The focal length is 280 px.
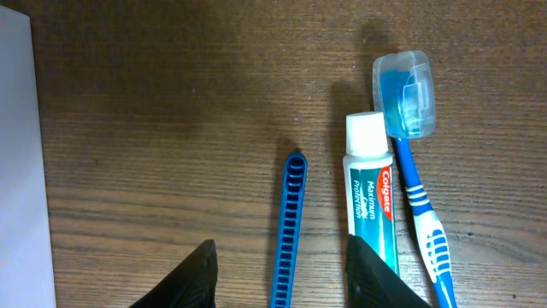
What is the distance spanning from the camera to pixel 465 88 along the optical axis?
133 millimetres

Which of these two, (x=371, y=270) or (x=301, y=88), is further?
(x=301, y=88)

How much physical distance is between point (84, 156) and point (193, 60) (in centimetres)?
7.9

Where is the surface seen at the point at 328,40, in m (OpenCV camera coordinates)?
(0.028, -0.054, 0.133)

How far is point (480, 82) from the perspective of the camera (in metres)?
0.13

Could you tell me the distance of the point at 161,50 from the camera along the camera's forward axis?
0.14 m

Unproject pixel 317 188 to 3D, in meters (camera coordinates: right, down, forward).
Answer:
(0.024, 0.018, 0.144)

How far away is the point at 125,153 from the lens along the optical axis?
14.6 cm

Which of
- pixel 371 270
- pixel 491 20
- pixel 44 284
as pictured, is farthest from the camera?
pixel 44 284

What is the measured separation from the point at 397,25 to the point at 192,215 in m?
0.14

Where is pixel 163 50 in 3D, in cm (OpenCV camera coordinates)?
(-5.3, -5.1, 13.7)

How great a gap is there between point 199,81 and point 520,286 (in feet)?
0.65

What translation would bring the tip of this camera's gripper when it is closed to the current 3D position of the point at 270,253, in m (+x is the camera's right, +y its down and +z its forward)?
(0.000, 0.020, 0.055)

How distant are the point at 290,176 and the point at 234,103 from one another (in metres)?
0.05

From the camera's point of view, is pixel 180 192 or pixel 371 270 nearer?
pixel 371 270

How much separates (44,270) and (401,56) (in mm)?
211

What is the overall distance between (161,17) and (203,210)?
0.10 metres

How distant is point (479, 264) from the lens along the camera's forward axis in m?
0.15

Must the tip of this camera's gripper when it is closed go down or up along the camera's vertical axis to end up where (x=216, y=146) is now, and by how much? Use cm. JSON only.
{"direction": "up", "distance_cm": 3.8}

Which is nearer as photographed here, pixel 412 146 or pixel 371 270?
pixel 371 270

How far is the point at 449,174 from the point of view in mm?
139

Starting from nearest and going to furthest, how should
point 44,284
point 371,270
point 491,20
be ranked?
1. point 371,270
2. point 491,20
3. point 44,284

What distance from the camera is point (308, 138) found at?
5.51 inches

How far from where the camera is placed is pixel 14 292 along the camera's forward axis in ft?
0.45

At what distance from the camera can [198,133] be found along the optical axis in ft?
0.47

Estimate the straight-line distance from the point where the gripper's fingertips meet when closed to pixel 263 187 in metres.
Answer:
0.05

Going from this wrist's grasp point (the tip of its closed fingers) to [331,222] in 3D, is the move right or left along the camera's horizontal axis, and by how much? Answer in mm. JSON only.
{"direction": "right", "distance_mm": 32}
